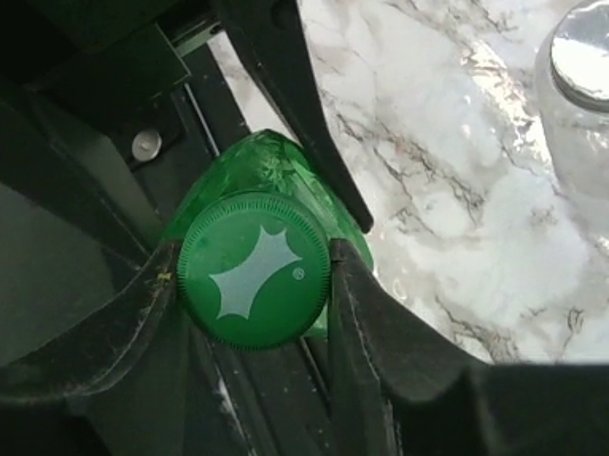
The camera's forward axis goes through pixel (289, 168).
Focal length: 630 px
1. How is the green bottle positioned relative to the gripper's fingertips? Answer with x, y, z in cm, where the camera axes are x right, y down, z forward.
[0.0, -0.9, -3.3]
